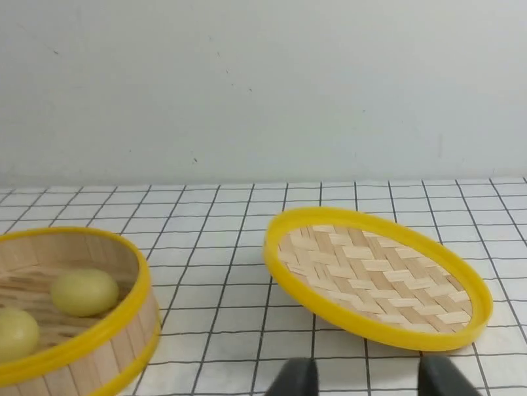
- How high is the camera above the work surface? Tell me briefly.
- The lens's height over the work surface is 351 mm.
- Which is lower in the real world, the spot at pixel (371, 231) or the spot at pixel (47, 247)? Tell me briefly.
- The one that's lower is the spot at pixel (371, 231).
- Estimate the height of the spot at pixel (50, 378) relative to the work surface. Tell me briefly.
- Relative to the work surface, the height of the spot at pixel (50, 378) is 45 mm.
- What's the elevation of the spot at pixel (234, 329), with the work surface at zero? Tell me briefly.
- Measured up from the work surface, the spot at pixel (234, 329) is at 0 mm.
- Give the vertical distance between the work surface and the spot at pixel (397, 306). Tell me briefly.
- Relative to the work surface, the height of the spot at pixel (397, 306) is 16 mm.
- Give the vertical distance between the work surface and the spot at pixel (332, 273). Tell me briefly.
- Measured up from the work surface, the spot at pixel (332, 273) is at 36 mm.
